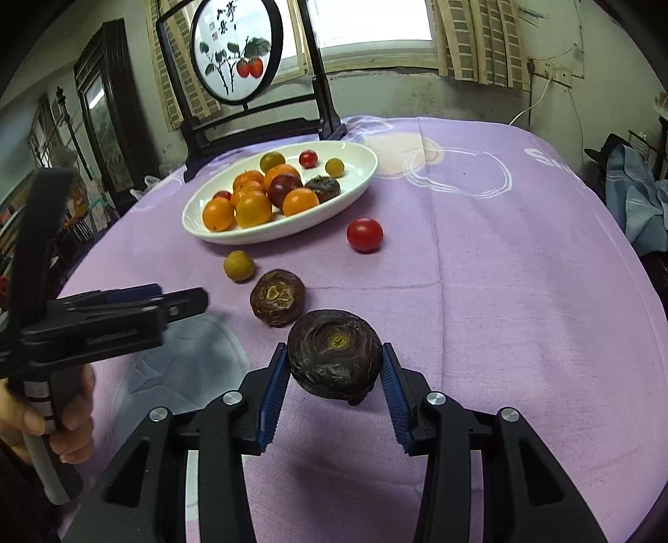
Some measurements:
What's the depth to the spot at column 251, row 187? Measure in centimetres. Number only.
26.8
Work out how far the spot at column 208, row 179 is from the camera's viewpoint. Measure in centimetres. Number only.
43.0
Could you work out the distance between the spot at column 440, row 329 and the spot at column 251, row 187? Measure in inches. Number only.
9.5
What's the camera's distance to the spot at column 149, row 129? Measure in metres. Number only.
1.085
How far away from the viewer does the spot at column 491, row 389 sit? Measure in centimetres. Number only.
11.9
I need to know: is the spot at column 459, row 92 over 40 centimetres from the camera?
Yes
